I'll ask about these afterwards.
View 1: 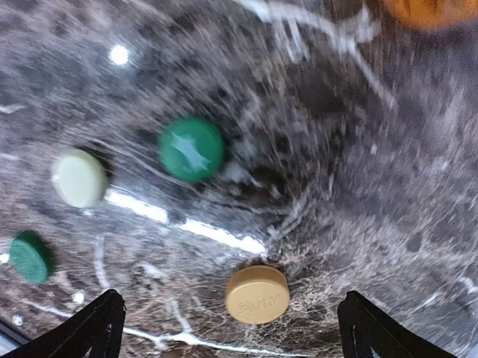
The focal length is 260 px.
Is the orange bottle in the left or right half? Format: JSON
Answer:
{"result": "right"}
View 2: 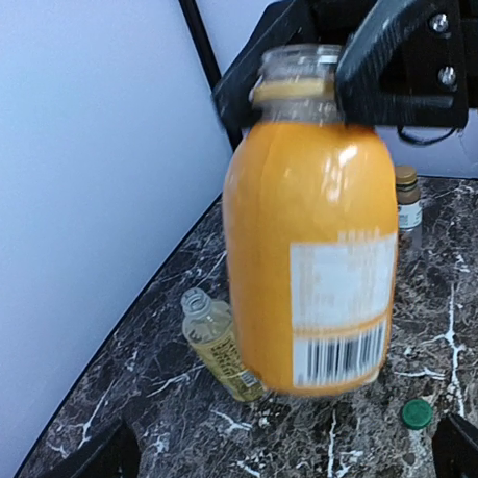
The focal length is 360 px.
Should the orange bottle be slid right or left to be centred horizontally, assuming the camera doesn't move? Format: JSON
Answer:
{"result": "left"}
